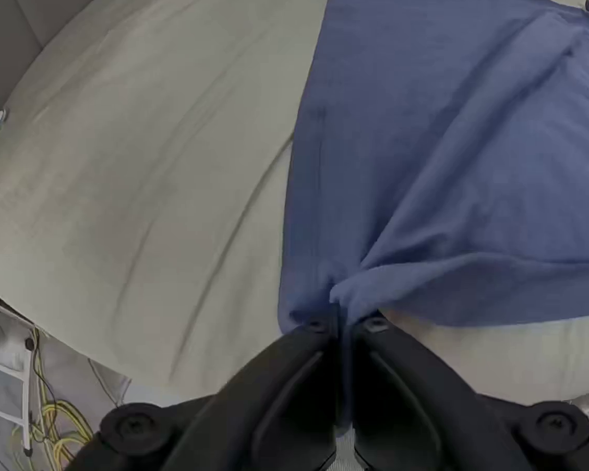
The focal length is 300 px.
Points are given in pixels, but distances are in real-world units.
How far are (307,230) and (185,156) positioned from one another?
10.4cm

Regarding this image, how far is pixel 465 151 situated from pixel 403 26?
160 millimetres

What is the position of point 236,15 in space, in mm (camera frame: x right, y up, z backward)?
(-72, 227, -254)

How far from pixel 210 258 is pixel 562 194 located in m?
0.24

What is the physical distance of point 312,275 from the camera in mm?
157

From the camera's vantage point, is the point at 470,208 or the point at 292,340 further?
the point at 470,208

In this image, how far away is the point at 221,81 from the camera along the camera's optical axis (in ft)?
0.72

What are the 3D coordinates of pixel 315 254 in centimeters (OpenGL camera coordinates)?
(1.1, -1.1, -16.2)

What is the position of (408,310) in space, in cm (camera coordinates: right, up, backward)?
(5.6, -3.9, -14.0)

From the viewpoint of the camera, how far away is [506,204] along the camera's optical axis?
6.15 inches

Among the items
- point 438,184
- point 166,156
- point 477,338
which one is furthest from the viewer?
point 166,156

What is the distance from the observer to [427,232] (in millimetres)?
155

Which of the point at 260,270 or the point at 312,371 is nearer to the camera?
the point at 312,371

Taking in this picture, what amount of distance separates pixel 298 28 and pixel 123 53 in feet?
0.66

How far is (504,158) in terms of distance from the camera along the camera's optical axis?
0.543 ft

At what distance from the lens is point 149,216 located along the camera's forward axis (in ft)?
0.61

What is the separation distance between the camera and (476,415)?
0.05 m

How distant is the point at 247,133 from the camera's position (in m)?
0.20

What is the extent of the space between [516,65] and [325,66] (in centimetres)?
17.9

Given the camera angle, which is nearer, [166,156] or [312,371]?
[312,371]

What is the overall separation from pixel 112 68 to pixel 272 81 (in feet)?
0.64

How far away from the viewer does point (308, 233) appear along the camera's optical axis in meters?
0.17

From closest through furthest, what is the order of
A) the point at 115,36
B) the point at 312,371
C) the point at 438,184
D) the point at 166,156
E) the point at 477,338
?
the point at 312,371 → the point at 477,338 → the point at 438,184 → the point at 166,156 → the point at 115,36
